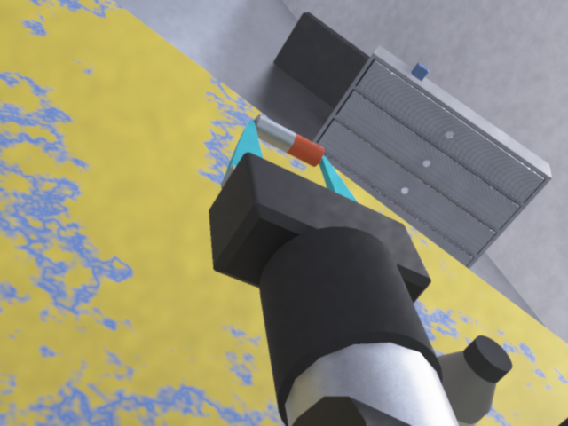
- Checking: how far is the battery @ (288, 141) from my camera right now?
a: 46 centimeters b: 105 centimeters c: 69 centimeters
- a
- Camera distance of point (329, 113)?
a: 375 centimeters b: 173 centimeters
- a
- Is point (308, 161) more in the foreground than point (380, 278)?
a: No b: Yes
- a
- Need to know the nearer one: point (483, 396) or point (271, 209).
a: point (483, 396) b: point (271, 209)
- b
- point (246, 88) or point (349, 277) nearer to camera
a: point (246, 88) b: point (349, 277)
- b
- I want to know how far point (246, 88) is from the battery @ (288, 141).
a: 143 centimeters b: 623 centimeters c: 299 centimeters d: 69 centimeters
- c
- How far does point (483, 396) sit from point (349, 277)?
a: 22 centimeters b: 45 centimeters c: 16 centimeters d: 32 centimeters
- a
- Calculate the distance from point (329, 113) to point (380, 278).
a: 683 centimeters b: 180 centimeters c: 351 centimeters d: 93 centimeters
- c
